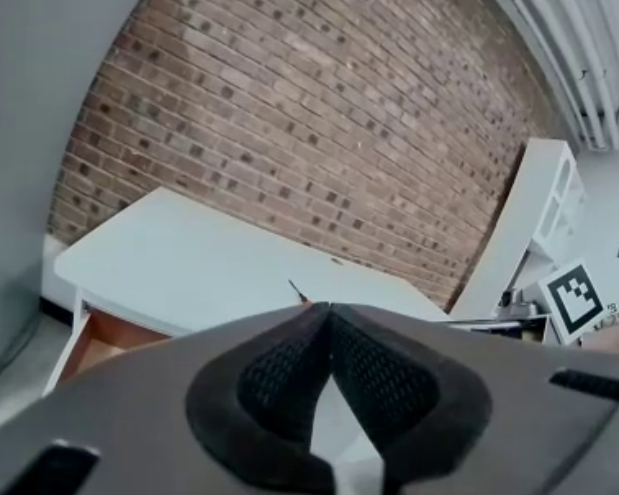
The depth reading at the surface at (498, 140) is 1.19 meters.
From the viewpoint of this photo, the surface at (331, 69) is 0.80 meters away.
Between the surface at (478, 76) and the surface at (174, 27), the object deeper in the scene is the surface at (478, 76).
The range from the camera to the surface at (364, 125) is 0.93 meters.
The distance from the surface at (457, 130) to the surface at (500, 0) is 1.02 meters.
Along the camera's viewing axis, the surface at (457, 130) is 1.07 meters out.
